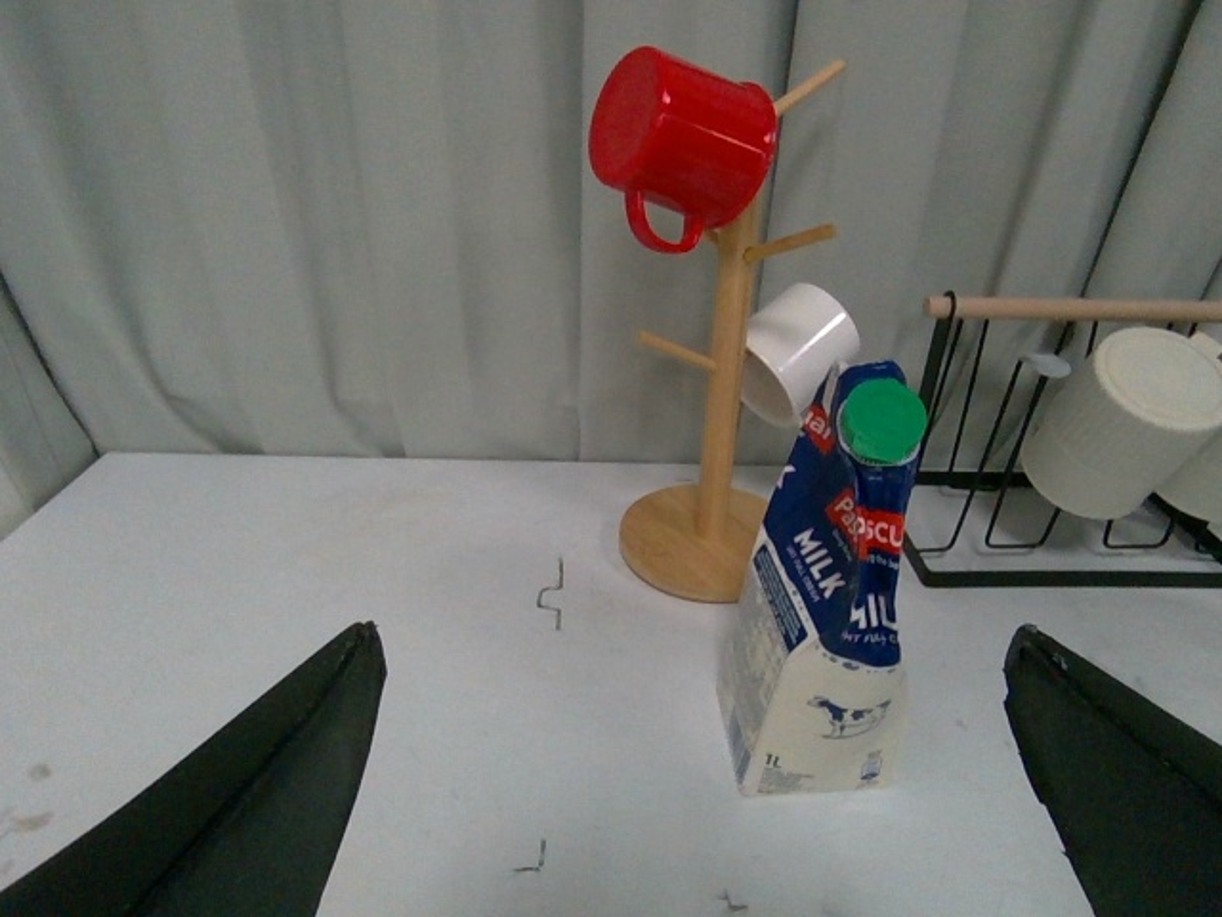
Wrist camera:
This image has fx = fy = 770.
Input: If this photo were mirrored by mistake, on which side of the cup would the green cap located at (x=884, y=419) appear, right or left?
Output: left
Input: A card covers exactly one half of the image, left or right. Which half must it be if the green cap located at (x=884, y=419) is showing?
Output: left
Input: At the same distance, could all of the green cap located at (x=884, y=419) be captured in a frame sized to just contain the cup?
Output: yes
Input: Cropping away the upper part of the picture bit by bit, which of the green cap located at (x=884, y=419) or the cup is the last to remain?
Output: the green cap
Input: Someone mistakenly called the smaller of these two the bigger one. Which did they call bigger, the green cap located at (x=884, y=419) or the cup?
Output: the green cap
